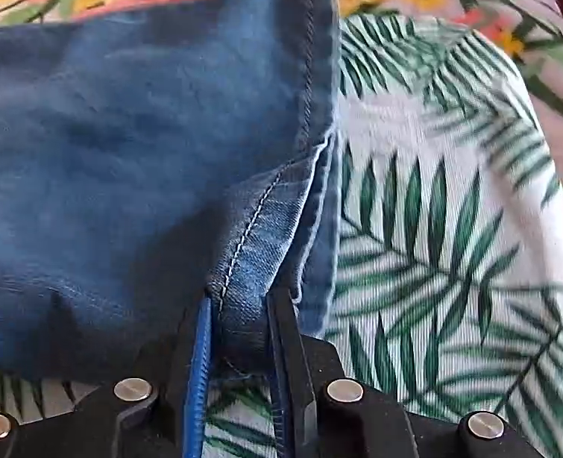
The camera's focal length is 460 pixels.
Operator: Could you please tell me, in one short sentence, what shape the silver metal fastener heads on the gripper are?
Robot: The silver fastener heads are round.
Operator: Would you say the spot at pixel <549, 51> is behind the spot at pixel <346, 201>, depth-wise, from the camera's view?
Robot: yes
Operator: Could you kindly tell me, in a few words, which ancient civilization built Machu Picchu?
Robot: The Inca civilization
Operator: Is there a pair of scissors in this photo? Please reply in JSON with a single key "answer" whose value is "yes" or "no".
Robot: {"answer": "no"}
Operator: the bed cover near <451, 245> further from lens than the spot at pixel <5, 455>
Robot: yes
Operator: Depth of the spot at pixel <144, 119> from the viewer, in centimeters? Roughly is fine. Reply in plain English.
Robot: I'd estimate 19 cm.
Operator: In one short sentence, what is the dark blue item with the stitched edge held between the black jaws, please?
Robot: It is a denim garment, probably a pair of jeans.
